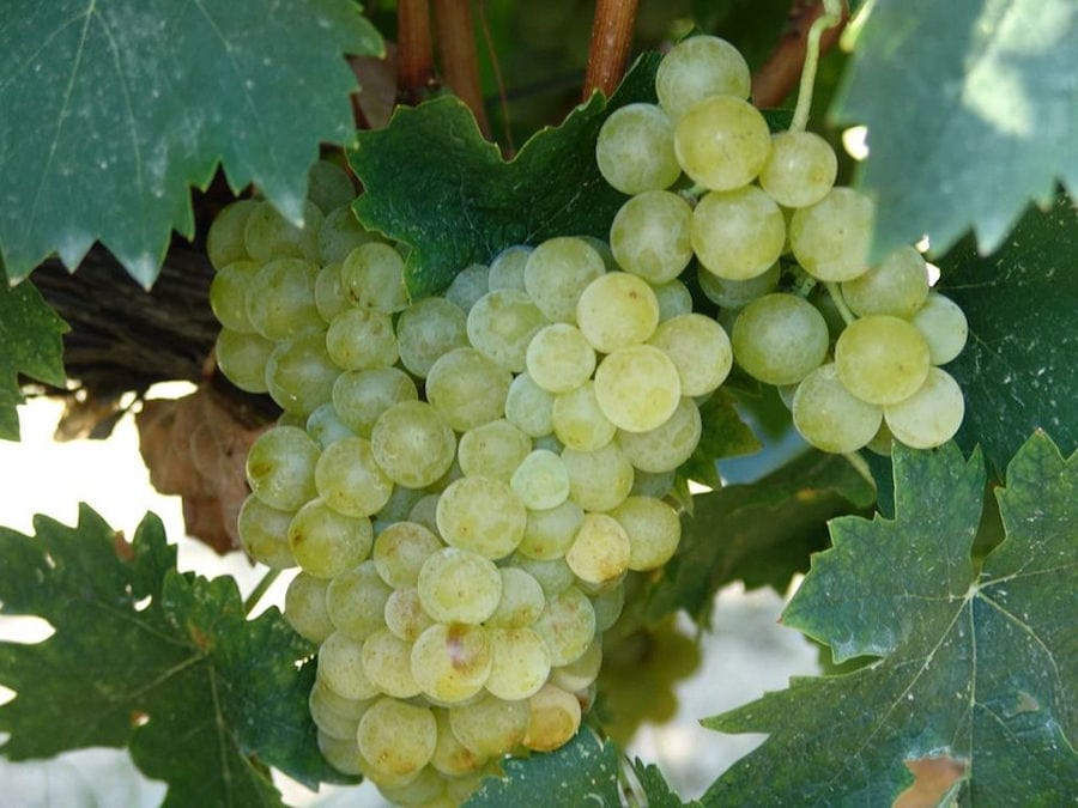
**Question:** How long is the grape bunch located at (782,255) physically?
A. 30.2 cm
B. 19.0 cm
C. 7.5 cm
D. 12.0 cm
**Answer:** C. 7.5 cm

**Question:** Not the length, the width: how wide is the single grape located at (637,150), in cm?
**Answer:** 1.5 cm.

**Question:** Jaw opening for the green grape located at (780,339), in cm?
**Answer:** 1.6 cm.

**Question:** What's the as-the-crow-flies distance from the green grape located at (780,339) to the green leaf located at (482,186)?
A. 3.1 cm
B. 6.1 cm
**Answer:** B. 6.1 cm

